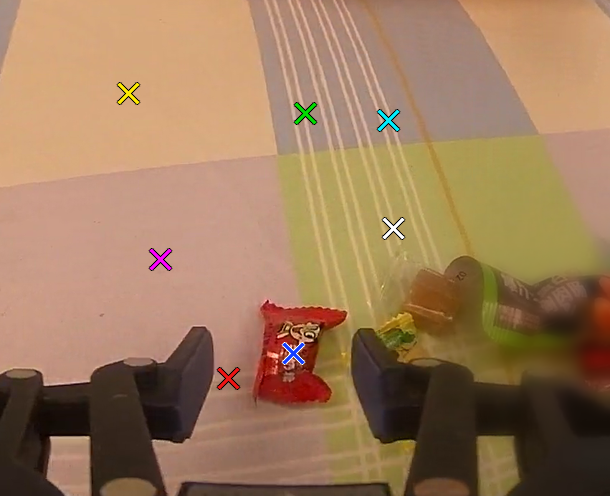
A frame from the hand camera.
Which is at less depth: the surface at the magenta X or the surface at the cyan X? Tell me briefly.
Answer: The surface at the magenta X, I think.
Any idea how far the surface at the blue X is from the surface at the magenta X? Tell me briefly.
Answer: I'd say 7.0 cm.
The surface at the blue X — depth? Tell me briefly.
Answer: The surface at the blue X sits about 17.9 cm away.
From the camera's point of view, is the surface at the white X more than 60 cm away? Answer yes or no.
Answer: No.
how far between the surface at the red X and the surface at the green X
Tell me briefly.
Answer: 13.7 cm
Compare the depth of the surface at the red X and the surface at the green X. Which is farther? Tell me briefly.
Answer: The surface at the green X, by depth.
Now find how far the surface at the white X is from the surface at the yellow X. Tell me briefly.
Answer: About 14.8 cm, straight-line.
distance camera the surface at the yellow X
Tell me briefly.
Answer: I'd say 25.4 cm.
